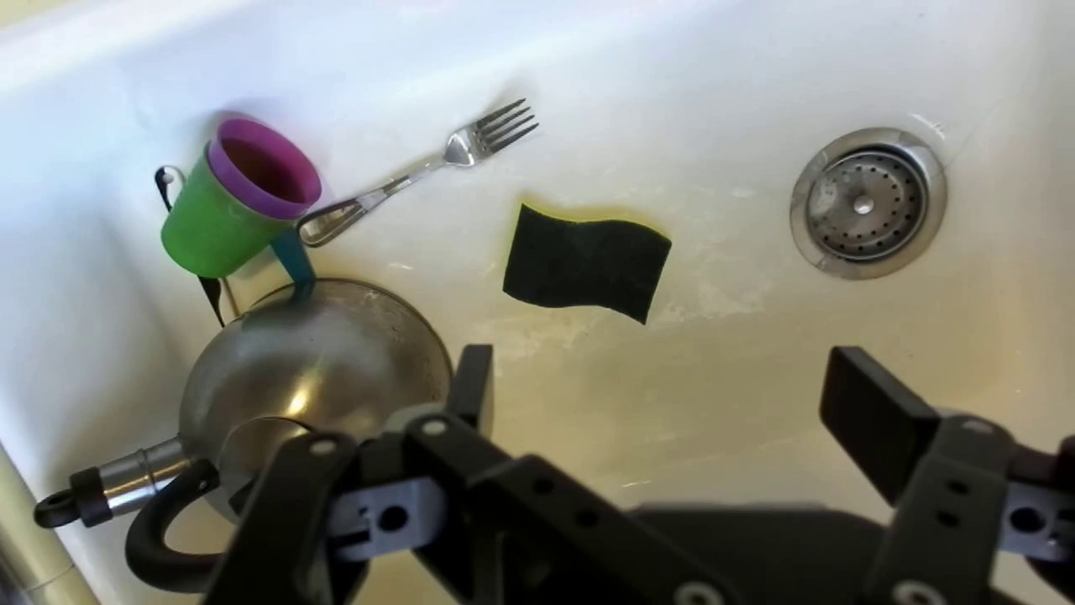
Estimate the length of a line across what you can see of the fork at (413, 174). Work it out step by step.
Actual size ≈ 20.5 cm
Endpoints: (299, 235), (532, 112)
Size in pixels = √((532 − 299)² + (235 − 112)²) = 263 px
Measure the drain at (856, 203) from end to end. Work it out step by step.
Actual size ≈ 11.0 cm
Endpoints: (792, 203), (945, 203)
Size in pixels = 945 − 792 = 153 px
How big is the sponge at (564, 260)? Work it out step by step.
Actual size ≈ 11.5 cm
Endpoints: (511, 251), (659, 276)
Size in pixels = √((659 − 511)² + (276 − 251)²) = 150 px
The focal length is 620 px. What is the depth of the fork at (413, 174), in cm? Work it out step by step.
Distance = focal length × actual size ÷ size in pixels = 620 × 20.5 ÷ 263 = 48.3 cm
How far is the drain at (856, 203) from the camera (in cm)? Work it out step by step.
Distance = focal length × actual size ÷ size in pixels = 620 × 11.0 ÷ 153 = 44.6 cm
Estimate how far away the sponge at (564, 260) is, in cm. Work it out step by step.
Distance = focal length × actual size ÷ size in pixels = 620 × 11.5 ÷ 150 = 47.5 cm
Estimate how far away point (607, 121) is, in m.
0.444
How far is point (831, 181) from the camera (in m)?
0.457
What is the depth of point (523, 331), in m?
0.501
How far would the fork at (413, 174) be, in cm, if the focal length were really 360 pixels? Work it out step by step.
Distance = focal length × actual size ÷ size in pixels = 360 × 20.5 ÷ 263 = 28.1 cm
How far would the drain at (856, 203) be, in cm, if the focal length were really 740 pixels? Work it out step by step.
Distance = focal length × actual size ÷ size in pixels = 740 × 11.0 ÷ 153 = 53.2 cm
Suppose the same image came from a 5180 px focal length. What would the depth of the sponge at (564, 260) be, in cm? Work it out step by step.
Distance = focal length × actual size ÷ size in pixels = 5180 × 11.5 ÷ 150 = 397.1 cm
